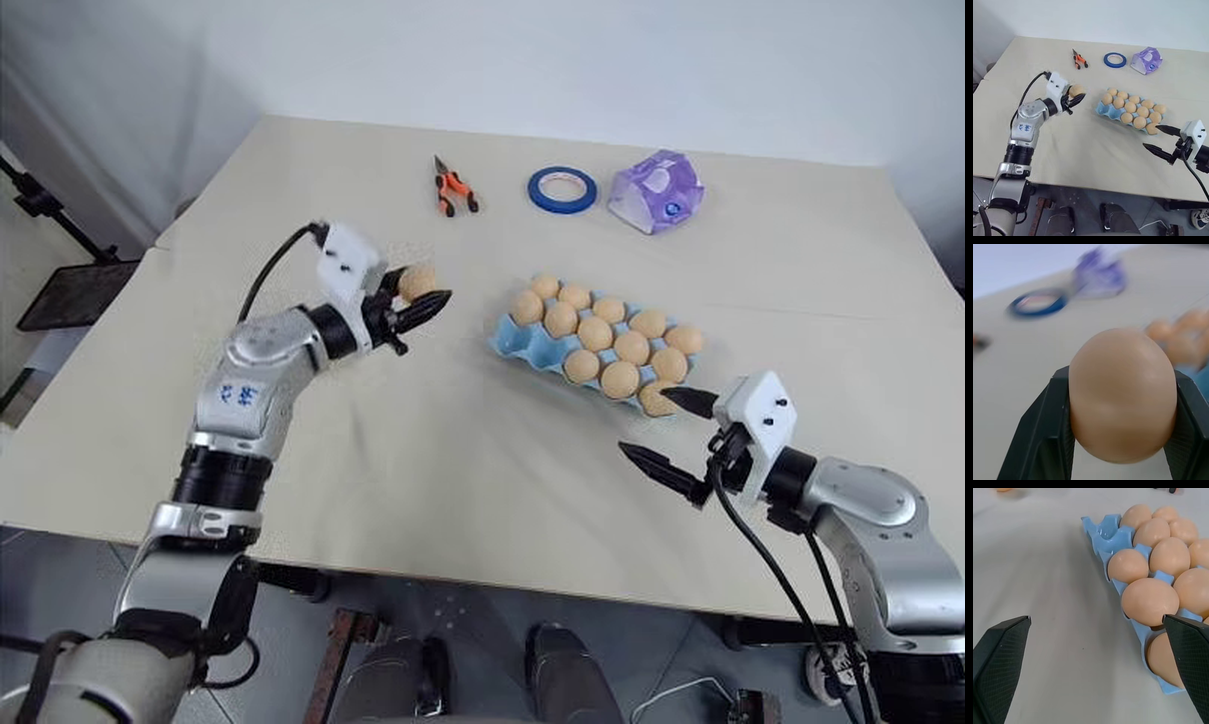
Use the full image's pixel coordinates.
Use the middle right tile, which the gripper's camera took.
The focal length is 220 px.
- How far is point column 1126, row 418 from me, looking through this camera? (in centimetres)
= 6.5
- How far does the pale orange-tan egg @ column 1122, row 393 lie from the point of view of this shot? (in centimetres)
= 6.6
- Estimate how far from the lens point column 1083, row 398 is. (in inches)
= 2.7
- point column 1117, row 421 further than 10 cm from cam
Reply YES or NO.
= NO.
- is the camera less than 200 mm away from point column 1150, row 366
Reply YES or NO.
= YES.
